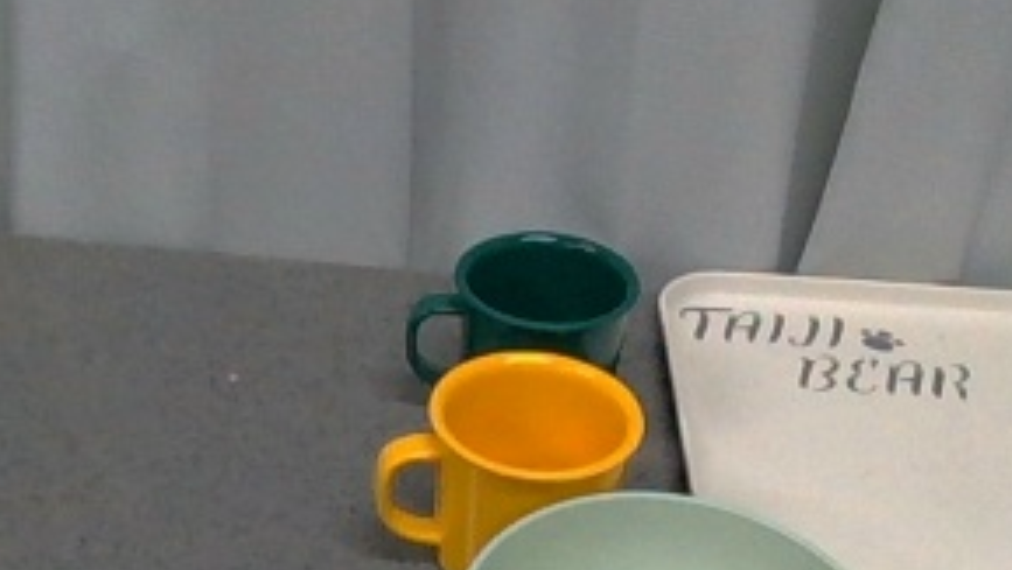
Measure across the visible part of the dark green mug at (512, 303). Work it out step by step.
Actual size ~ 9.4 cm
Endpoints: (411, 312), (638, 294)
Size in pixels = sqrt((638 - 411)**2 + (312 - 294)**2) = 228 px
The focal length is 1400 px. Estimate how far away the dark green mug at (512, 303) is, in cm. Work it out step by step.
Depth = focal length * actual size / size in pixels = 1400 * 9.4 / 228 = 57.7 cm
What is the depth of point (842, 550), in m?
0.546
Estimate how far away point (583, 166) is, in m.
0.685
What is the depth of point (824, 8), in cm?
63.3
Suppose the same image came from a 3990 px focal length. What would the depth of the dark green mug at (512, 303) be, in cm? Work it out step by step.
Depth = focal length * actual size / size in pixels = 3990 * 9.4 / 228 = 164.5 cm
